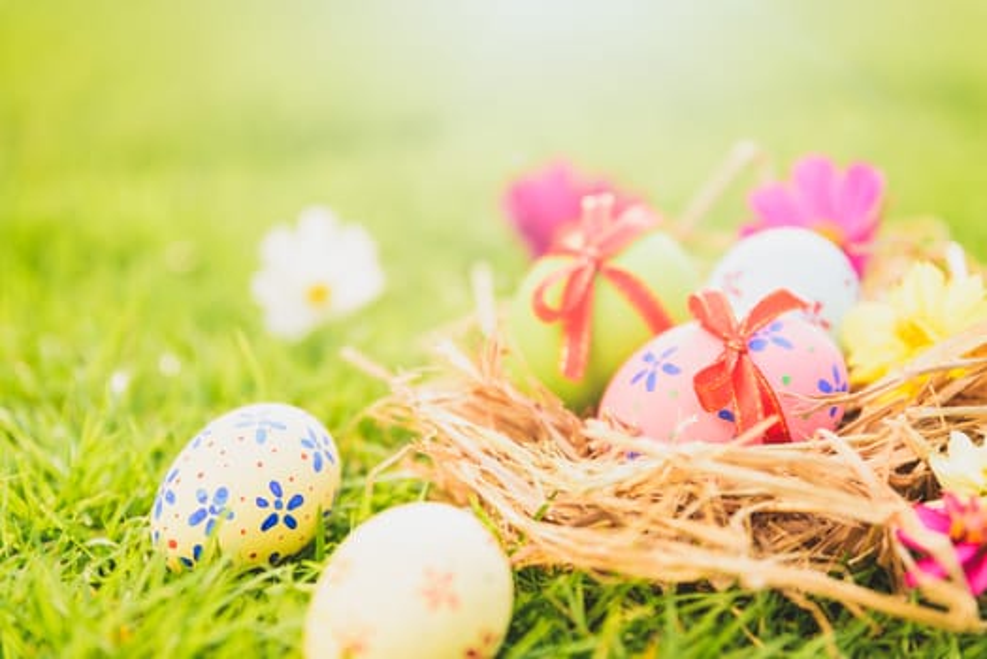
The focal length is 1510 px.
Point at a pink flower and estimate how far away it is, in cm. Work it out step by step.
Location: (825, 204)
Edge pixels: (750, 196), (880, 211)
Size in the image = sqrt((880 - 750)^2 + (211 - 196)^2) = 131 px
True size: about 3.9 cm
Depth = focal length * true size / size in the image = 1510 * 3.9 / 131 = 45.0 cm
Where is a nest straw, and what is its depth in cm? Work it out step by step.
Location: (707, 486)
Edge pixels: (373, 413), (933, 486)
Size in the image = sqrt((933 - 373)^2 + (486 - 413)^2) = 565 px
True size: about 13.1 cm
Depth = focal length * true size / size in the image = 1510 * 13.1 / 565 = 35.0 cm
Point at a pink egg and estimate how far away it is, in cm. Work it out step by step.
Location: (695, 349)
Edge pixels: (603, 396), (844, 368)
Size in the image = sqrt((844 - 603)^2 + (396 - 368)^2) = 243 px
True size: about 6.0 cm
Depth = focal length * true size / size in the image = 1510 * 6.0 / 243 = 37.3 cm
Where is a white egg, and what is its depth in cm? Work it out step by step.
Location: (247, 488)
Edge pixels: (153, 541), (332, 439)
Size in the image = sqrt((332 - 153)^2 + (541 - 439)^2) = 206 px
True size: about 4.9 cm
Depth = focal length * true size / size in the image = 1510 * 4.9 / 206 = 35.9 cm
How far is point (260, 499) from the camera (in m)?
0.360
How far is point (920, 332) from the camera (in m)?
0.389
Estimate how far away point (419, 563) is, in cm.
31.7
